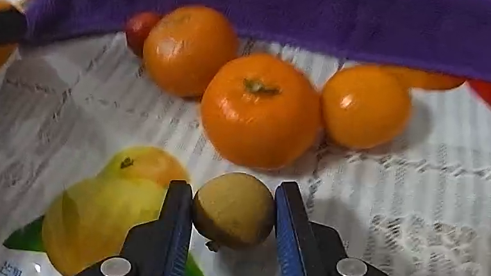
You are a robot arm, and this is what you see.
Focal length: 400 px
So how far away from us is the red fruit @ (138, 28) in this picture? Looks like 7.4 in.
